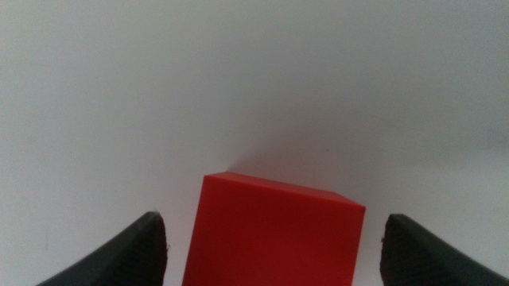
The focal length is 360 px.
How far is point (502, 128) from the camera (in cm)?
15.8
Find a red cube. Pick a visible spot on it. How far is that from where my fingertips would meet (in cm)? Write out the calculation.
Where the fingertips would meet: pixel (271, 241), depth: about 11.9 cm
Red cube: pixel (274, 231), depth: about 10.7 cm
Ahead = object depth - fingertip depth = 10.7 - 11.9 = -1.2 cm
Right of the fingertips: about 0.0 cm
Down from the fingertips: about -0.6 cm
Distance = sqrt(ahead^2 + right^2 + down^2) = sqrt((-1.2)^2 + 0.0^2 + (-0.6)^2) = 1.3 cm
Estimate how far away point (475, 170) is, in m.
0.157
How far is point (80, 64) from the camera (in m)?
0.168
